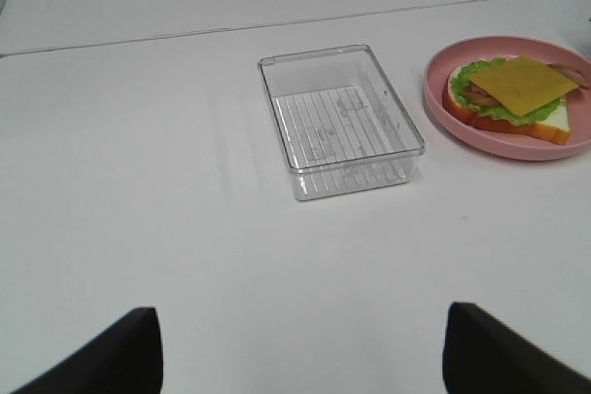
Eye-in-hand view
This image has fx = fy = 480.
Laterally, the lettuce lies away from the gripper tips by 0.16 m right.
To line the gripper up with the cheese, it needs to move 0.22 m right.
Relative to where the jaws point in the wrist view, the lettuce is 0.02 m up.
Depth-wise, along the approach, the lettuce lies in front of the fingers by 0.39 m.
